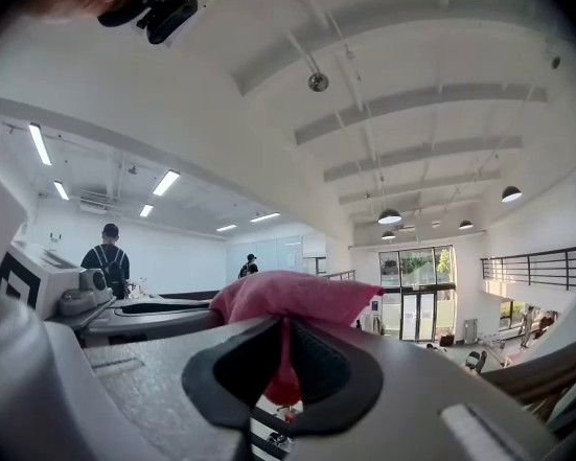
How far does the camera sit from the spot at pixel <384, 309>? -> 18.8 ft.
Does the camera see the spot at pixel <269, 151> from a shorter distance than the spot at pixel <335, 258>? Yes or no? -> Yes.
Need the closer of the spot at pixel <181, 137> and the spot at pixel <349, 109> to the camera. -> The spot at pixel <181, 137>.
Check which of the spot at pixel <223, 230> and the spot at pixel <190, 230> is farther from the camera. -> The spot at pixel <223, 230>.
